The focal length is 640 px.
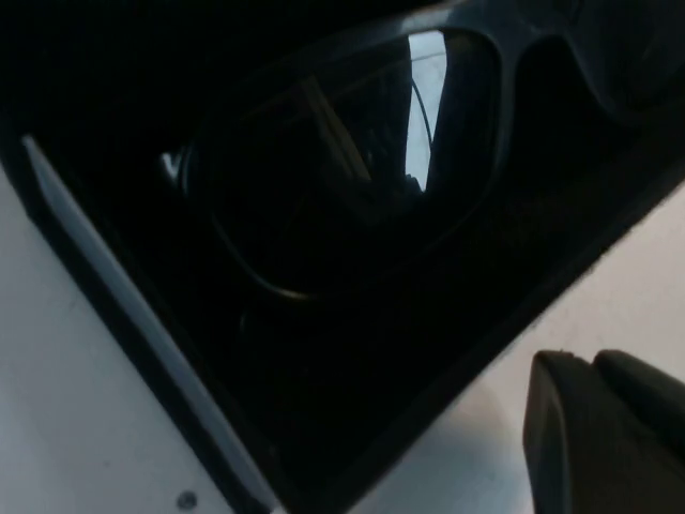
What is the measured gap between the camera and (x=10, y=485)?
85mm

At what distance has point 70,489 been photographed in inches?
3.38

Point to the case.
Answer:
(128, 283)

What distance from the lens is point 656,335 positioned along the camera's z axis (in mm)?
108

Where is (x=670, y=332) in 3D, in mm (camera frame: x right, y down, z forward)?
(55, 12, 109)

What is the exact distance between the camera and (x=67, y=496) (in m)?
0.09

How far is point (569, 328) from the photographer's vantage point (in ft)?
0.34

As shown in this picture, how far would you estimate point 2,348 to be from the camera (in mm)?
89

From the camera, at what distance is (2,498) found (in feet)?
0.28

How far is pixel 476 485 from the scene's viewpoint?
0.10 m

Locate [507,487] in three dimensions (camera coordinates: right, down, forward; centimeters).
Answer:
(2.4, 3.4, 9.7)
